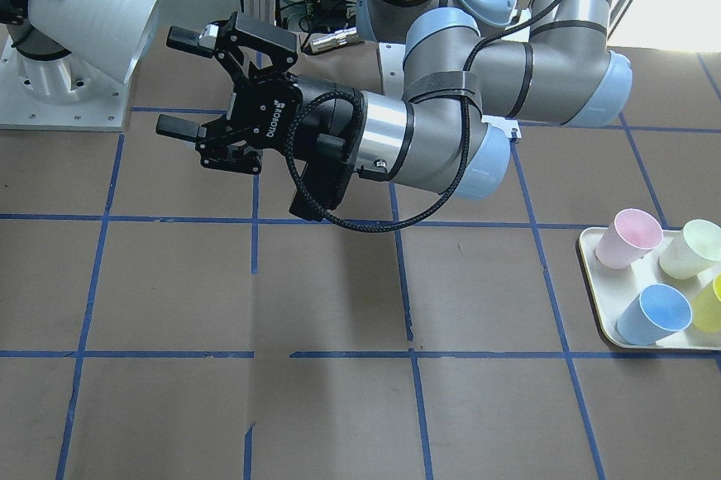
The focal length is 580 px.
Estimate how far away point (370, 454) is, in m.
0.79
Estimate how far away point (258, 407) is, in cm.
80.9
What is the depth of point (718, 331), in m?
0.90
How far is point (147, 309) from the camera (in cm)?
88.0
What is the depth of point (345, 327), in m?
0.88
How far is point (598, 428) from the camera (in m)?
0.82
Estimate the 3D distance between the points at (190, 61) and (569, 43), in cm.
78.6
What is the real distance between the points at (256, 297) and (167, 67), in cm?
54.8
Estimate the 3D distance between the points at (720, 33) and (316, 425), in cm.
297.6
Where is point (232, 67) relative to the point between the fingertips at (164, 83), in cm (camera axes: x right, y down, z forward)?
6.3, -0.4, -2.8
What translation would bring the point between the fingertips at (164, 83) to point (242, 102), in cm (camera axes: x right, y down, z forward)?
6.9, 1.6, 0.1
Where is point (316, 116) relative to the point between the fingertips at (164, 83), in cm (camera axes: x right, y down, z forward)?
13.3, 3.2, -0.8
